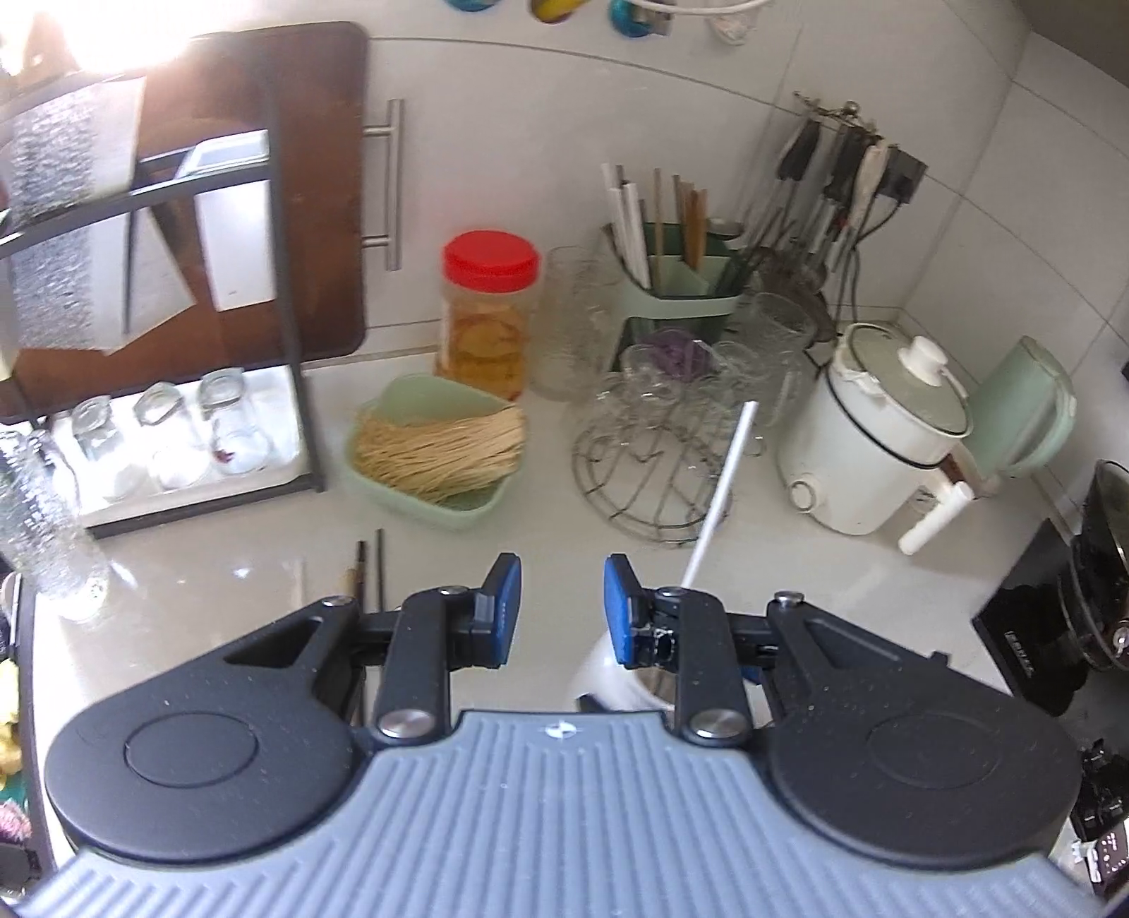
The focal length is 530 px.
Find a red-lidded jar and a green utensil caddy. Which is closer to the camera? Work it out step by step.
Red-lidded jar: pixel (487, 318), depth ≈ 47.8 cm
Green utensil caddy: pixel (671, 283), depth ≈ 57.8 cm
Compare the depths: 47.8 < 57.8
Closer: red-lidded jar
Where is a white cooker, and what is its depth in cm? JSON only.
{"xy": [883, 438], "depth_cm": 44.8}
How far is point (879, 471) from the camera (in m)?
0.467
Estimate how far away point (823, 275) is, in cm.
65.8
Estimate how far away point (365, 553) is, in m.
0.416
